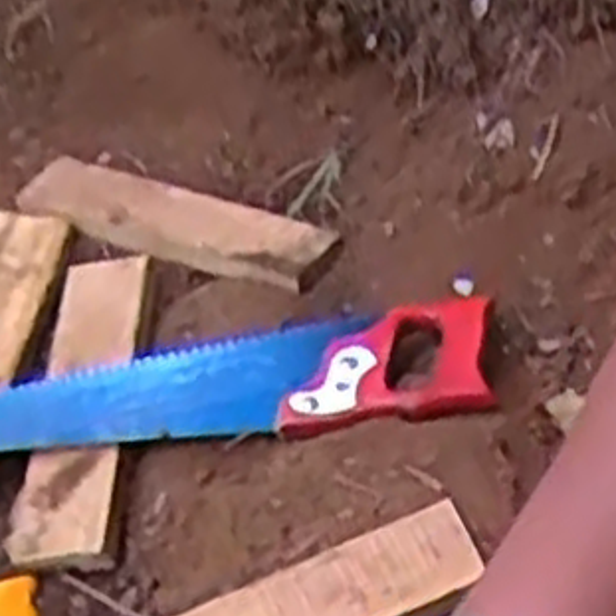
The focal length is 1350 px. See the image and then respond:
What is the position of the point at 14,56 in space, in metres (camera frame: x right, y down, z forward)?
(-0.239, -0.205, 1.137)

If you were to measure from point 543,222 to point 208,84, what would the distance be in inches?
12.22

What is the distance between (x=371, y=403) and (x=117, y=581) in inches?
7.49

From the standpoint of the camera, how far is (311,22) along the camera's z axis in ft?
3.355

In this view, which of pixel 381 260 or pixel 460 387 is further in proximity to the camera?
pixel 381 260

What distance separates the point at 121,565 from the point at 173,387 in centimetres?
12.2

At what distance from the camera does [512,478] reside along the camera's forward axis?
0.794 m

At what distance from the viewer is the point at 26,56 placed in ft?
3.702

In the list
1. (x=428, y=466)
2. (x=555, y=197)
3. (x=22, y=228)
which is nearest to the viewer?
(x=428, y=466)

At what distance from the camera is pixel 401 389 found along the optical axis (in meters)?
0.842

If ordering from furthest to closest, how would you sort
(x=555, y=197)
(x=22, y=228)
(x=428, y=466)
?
(x=22, y=228), (x=555, y=197), (x=428, y=466)

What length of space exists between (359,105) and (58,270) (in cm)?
25.1

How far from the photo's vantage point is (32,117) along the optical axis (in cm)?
110.7

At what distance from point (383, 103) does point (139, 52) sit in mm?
224

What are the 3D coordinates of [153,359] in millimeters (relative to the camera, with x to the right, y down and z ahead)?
(-101, 34, 892)

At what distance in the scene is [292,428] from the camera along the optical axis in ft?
2.768

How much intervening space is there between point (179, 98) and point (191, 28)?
0.063m

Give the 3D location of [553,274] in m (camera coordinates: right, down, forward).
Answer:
(0.163, -0.022, 0.887)

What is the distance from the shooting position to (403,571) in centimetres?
74.1

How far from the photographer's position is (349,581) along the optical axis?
74.6 cm

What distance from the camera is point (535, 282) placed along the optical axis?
88.9 cm

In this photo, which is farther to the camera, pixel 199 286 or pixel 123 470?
pixel 199 286

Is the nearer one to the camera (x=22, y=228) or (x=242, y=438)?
(x=242, y=438)
